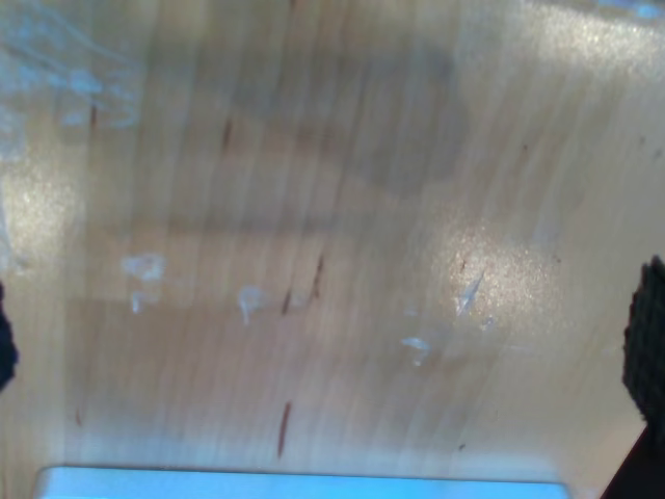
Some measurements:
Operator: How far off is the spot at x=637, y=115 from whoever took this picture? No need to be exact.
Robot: 11 centimetres
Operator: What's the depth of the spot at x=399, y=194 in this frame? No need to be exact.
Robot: 11 centimetres
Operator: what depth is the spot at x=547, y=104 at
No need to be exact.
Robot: 10 centimetres
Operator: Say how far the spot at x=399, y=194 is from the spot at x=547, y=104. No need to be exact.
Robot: 3 centimetres
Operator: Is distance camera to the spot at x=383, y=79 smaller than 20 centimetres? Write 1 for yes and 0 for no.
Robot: 1
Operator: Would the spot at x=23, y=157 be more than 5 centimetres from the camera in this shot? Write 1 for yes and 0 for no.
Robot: 1
